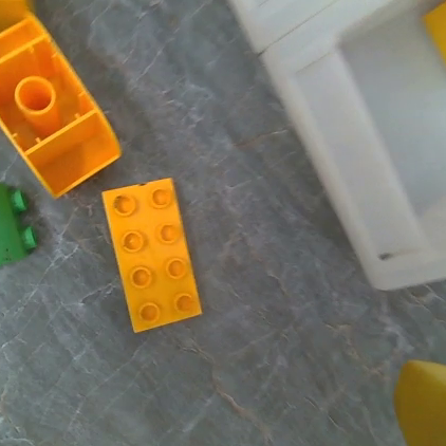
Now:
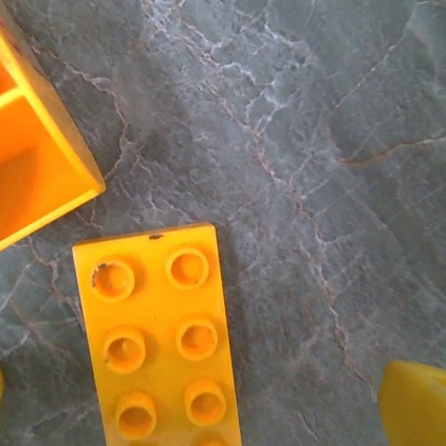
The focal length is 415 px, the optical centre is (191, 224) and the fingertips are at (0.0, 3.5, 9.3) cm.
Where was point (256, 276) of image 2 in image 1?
[196, 207]
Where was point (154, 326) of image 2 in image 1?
[146, 228]
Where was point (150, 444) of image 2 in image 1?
[149, 291]
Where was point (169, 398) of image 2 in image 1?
[156, 266]
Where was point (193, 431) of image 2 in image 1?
[171, 283]
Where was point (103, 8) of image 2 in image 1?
[106, 78]
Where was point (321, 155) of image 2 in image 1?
[222, 143]
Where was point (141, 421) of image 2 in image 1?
[143, 277]
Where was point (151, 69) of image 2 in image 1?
[132, 105]
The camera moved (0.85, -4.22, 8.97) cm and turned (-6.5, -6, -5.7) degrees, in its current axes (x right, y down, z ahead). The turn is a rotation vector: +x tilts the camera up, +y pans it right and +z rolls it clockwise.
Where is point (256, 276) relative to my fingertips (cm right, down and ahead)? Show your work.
Same point in image 1: (196, 207)
Lens distortion: small
Without the rotation = (196, 207) rotated by (6.5, 6, 5.7) degrees = (244, 162)
Disparity in y = 162 - 276 = -114 px
Pixels from centre = 162 - 224 = -62 px
Depth = (focal length * move down - pixels from centre * move ahead) / disparity = (415 * (-4.22) - (-62) * 8.97) / (-114) = (-1751.3 - (-556.14)) / (-114) = -1195.16 / (-114) = 10.5 cm
Right of the camera = (x - centre x) * depth / focal length = (256 - 191) * 10.5 / 415 = 1.6 cm
Down from the camera = (y - centre y) * depth / focal length = (276 - 224) * 10.5 / 415 = 1.3 cm
From the fingertips = (right, down, depth) - fingertips = (1.6, 1.3, 10.5) - (0.0, 3.5, 9.3) = (1.6, -2.2, 1.2) cm
If I closed now, would that point be between the fingertips? no
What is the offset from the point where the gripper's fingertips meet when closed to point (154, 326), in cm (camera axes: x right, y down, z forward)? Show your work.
Same point in image 1: (146, 228)
Lens distortion: small
Without the rotation = (146, 228) rotated by (6.5, 6, 5.7) degrees = (192, 179)
Disparity in y = 179 - 326 = -147 px
Pixels from centre = 179 - 224 = -45 px
Depth = (focal length * move down - pixels from centre * move ahead) / disparity = (415 * (-4.22) - (-45) * 8.97) / (-147) = (-1751.3 - (-403.65)) / (-147) = -1347.65 / (-147) = 9.2 cm
Right of the camera = (x - centre x) * depth / focal length = (154 - 191) * 9.2 / 415 = -0.8 cm
Down from the camera = (y - centre y) * depth / focal length = (326 - 224) * 9.2 / 415 = 2.3 cm
From the fingertips = (right, down, depth) - fingertips = (-0.8, 2.3, 9.2) - (0.0, 3.5, 9.3) = (-0.8, -1.2, -0.1) cm
If I closed now, would that point be between the fingertips? maybe
